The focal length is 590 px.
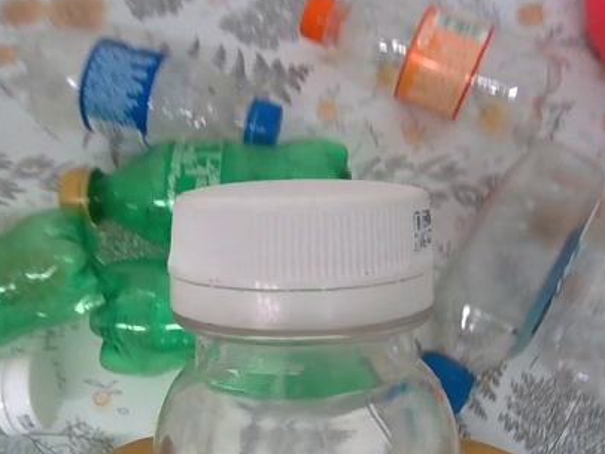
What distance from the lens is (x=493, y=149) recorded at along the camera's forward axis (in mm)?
383

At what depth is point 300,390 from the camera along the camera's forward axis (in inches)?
2.93

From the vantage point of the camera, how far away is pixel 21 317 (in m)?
0.302

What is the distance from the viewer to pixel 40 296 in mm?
302

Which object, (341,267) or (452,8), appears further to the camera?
(452,8)

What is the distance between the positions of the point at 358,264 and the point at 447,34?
0.301m

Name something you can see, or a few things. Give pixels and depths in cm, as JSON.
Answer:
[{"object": "white cap", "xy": [301, 258], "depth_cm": 7.5}]

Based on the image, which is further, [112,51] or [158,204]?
[112,51]

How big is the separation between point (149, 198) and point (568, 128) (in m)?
0.273

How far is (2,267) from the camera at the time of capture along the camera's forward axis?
0.970ft

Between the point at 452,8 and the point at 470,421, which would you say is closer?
the point at 470,421

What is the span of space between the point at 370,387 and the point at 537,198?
277 mm

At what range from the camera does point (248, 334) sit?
0.076 m

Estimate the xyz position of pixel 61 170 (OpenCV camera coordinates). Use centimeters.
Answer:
(-15.3, -3.6, 37.5)

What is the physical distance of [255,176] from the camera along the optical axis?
31.3 centimetres

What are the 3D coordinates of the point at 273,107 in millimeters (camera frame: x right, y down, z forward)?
(-17, -70, 351)

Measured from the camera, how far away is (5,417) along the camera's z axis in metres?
0.271
